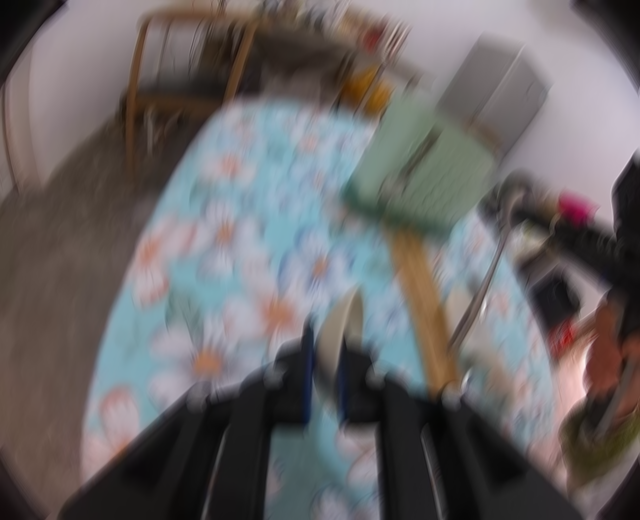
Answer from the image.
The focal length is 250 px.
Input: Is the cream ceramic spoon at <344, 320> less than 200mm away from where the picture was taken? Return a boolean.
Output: True
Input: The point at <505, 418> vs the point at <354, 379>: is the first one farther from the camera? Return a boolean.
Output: True
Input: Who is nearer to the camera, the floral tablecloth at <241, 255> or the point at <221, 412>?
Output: The point at <221, 412>.
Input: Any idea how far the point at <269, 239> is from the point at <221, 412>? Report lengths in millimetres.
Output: 138mm.
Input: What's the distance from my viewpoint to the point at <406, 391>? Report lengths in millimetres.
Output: 68mm.
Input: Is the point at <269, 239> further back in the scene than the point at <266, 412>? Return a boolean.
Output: True
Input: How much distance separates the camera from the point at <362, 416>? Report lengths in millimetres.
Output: 65mm.
